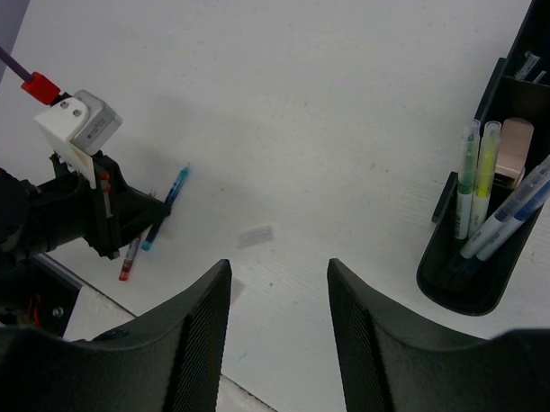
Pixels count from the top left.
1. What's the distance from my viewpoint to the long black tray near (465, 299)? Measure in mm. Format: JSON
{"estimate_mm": 239}
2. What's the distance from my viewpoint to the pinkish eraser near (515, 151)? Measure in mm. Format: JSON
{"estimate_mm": 249}
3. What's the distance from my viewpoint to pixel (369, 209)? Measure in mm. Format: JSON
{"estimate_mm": 346}
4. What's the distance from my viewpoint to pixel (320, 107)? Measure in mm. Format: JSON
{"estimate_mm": 379}
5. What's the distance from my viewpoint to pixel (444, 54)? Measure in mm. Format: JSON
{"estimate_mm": 336}
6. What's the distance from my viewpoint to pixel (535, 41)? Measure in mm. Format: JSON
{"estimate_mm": 256}
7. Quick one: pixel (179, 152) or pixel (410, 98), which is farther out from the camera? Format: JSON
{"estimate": "pixel (179, 152)"}
